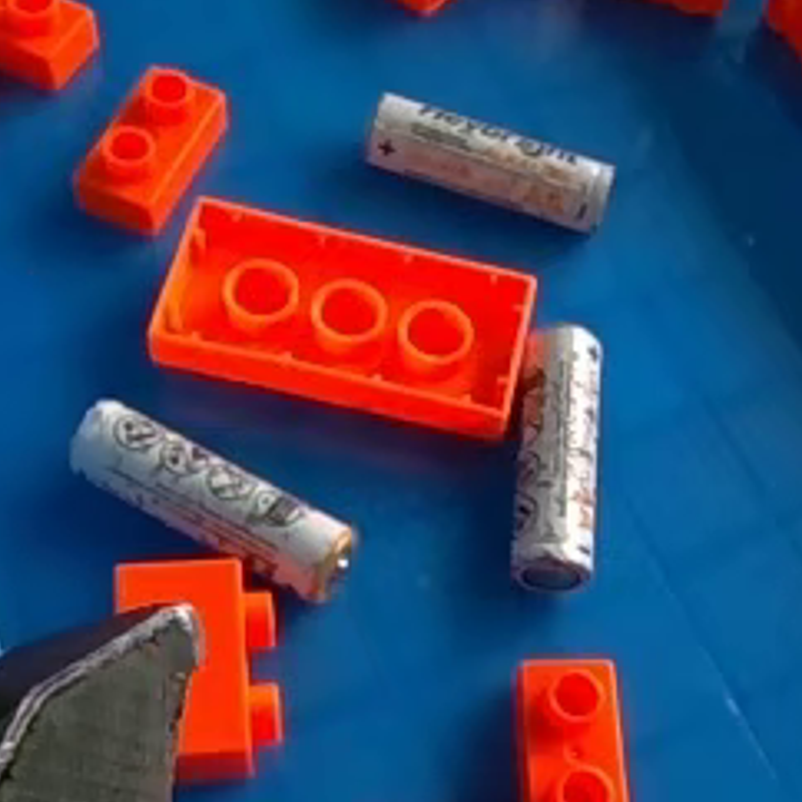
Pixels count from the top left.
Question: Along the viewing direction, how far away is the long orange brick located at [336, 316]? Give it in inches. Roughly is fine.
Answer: 8

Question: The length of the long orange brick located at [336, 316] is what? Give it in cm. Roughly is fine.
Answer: 6

